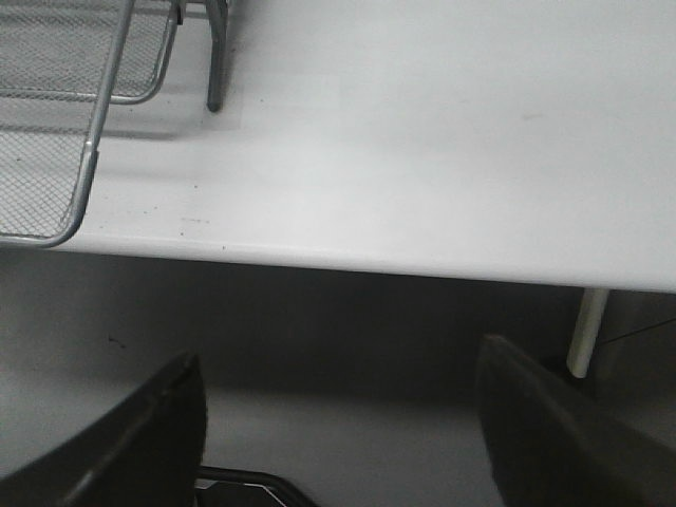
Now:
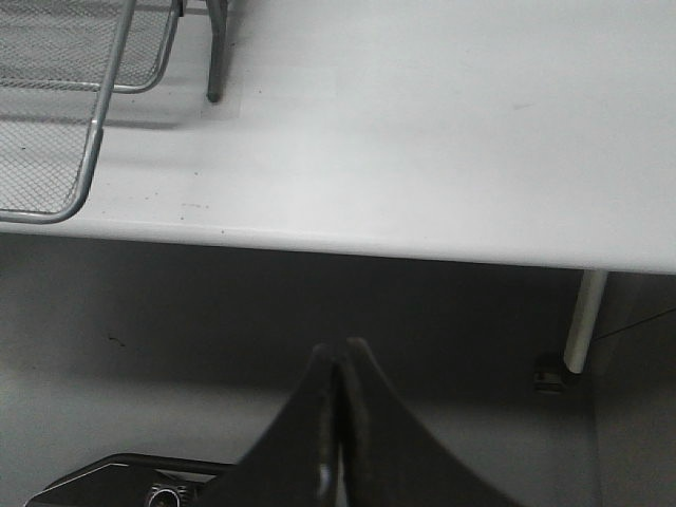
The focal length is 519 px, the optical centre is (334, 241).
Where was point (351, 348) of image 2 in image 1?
on the gripper
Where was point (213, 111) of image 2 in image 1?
[214, 121]
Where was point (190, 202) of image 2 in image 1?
[190, 216]
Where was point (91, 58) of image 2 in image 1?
[87, 66]
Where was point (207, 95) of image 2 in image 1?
[207, 104]
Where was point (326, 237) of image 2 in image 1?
[331, 253]
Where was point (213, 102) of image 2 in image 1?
[214, 112]
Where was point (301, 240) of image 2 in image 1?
[304, 256]
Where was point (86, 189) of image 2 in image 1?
[81, 213]
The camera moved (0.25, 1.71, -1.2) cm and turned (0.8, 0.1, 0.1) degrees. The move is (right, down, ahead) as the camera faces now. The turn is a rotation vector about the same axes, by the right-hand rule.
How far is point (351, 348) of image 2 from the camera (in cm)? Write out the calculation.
Match in image 1: it moves with the camera, so can't triangulate
Depth: about 10.9 cm
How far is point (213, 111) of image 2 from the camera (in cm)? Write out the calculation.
Match in image 1: (214, 121)
Lens distortion: small
Corrected for the turn = (214, 121) rotated by (-0.8, -0.1, -0.1) degrees = (213, 129)
Parallax in y = 129 - 111 = 18 px
Pixels from centre = 129 - 241 = -112 px
Depth = (focal length * move down - pixels from centre * move ahead) / parallax = (519 * 1.71 - (-112) * (-1.2)) / 18 = (887.49 - 134.4) / 18 = 753.09 / 18 = 41.8 cm
